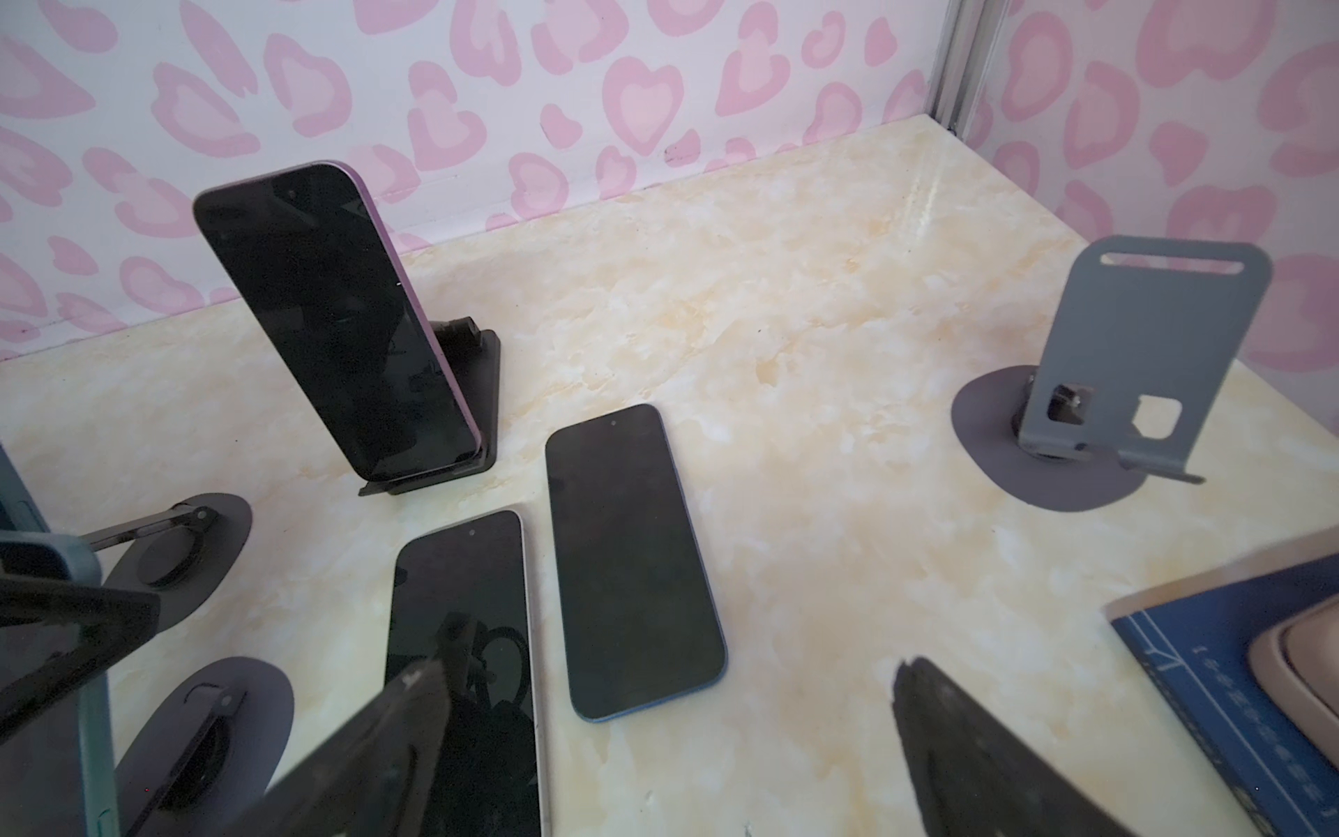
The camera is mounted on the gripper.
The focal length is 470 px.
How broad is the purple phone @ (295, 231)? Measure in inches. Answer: Around 2.9 in, I'd say.
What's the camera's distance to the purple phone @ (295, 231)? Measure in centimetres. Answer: The camera is 20.5 cm from the purple phone @ (295, 231).
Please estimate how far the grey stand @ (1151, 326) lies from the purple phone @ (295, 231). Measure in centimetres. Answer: Straight line: 35.3 cm.
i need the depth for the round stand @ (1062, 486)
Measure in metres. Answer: 0.230 m, roughly.
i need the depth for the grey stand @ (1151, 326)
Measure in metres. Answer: 0.180 m or so.
